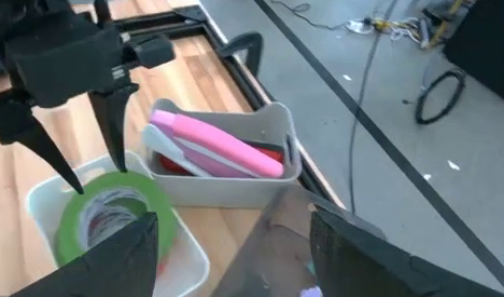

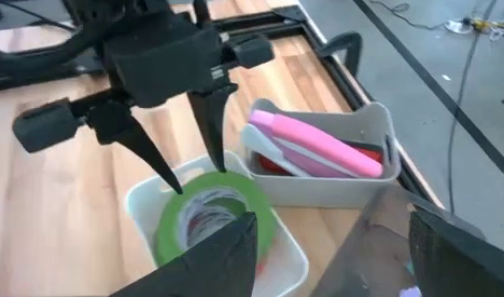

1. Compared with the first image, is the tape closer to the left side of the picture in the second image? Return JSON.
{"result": "no"}
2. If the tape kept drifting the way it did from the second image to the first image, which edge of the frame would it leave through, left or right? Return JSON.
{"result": "left"}
